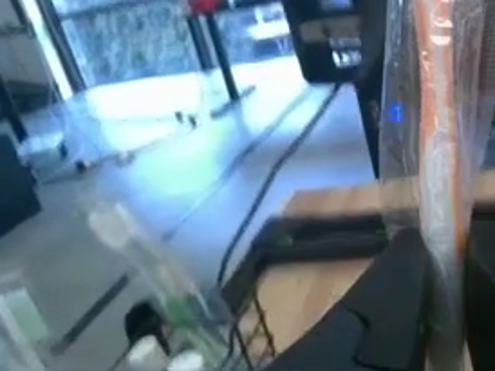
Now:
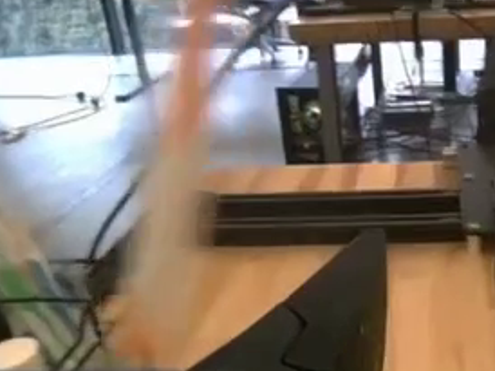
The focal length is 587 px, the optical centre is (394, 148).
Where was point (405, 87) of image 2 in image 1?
hidden
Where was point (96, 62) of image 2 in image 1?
[188, 81]
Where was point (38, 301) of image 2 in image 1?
[197, 323]
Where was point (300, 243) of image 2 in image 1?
hidden
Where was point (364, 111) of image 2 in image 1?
hidden
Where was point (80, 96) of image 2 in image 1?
[178, 116]
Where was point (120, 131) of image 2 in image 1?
[217, 146]
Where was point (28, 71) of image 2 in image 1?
[130, 95]
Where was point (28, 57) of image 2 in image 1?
[128, 81]
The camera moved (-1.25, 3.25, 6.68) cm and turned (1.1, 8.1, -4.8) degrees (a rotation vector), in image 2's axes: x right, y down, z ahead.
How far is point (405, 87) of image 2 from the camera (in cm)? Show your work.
In image 1: hidden, so can't triangulate
Depth by eye: about 329.0 cm
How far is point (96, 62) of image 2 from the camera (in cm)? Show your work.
In image 1: (188, 81)
Lens distortion: small
With the camera's turn undone = (188, 81) rotated by (-1.1, -8.1, 4.8) degrees = (96, 67)
Shift in y = 67 - 62 = 5 px, too small to triangulate
Depth by eye: about 464.4 cm
